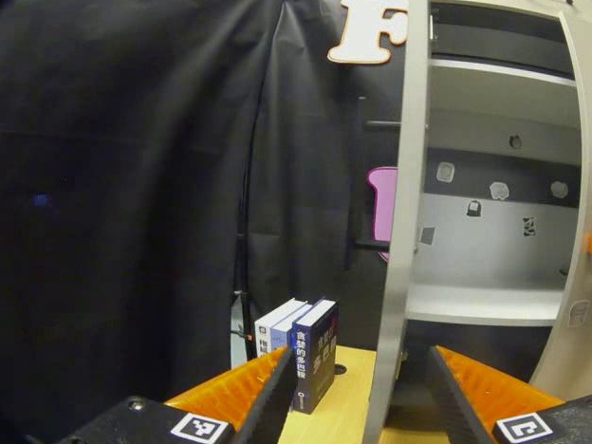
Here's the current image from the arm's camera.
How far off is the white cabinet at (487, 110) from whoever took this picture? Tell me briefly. Looks like 53.6 cm.
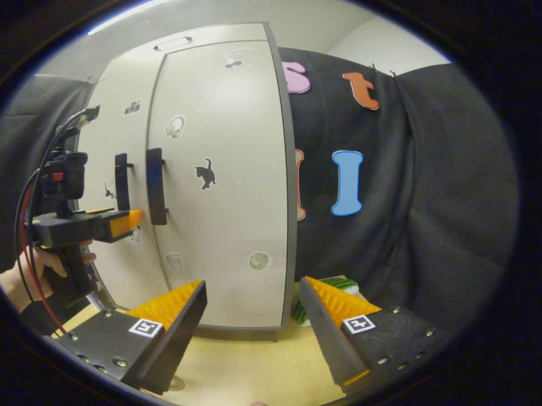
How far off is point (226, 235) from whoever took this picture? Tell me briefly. Looks like 29.5 cm.
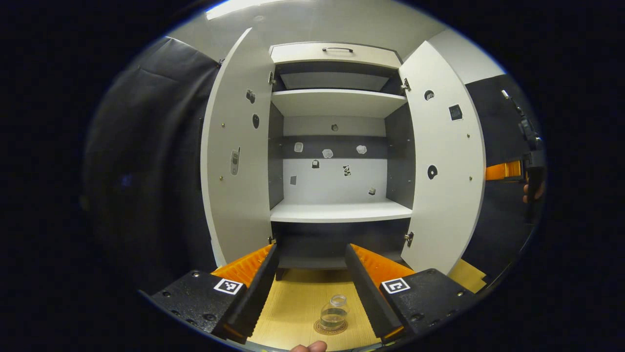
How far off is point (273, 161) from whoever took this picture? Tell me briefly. Looks like 55.4 cm.
